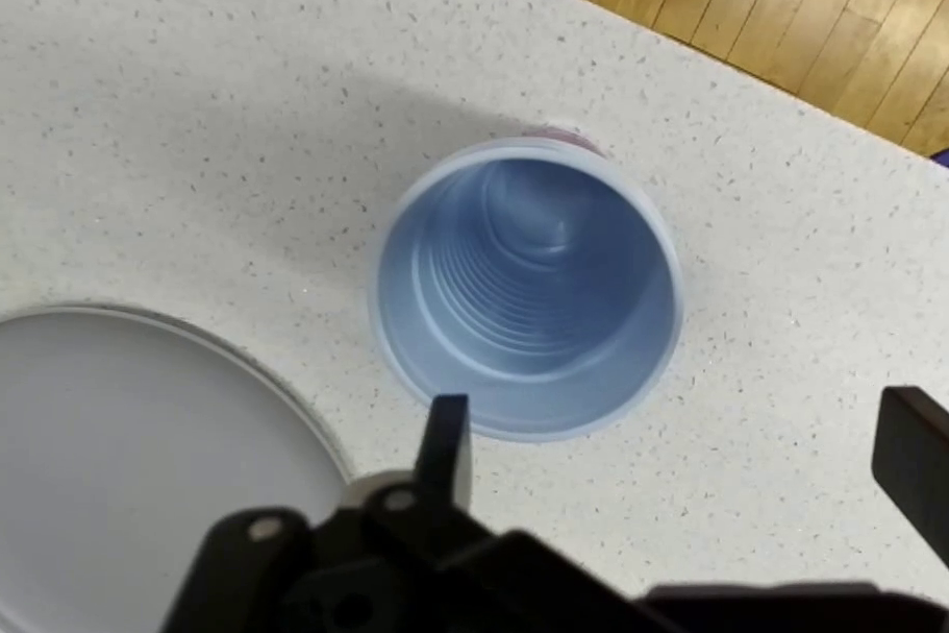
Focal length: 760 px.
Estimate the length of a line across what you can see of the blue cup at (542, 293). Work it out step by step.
Real size ≈ 9.4 cm
Edge pixels: (387, 239), (676, 340)
Size in the image = √((676 - 387)² + (340 - 239)²) = 306 px
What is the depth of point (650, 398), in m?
0.377
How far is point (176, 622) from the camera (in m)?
0.091
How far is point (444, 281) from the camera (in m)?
0.275
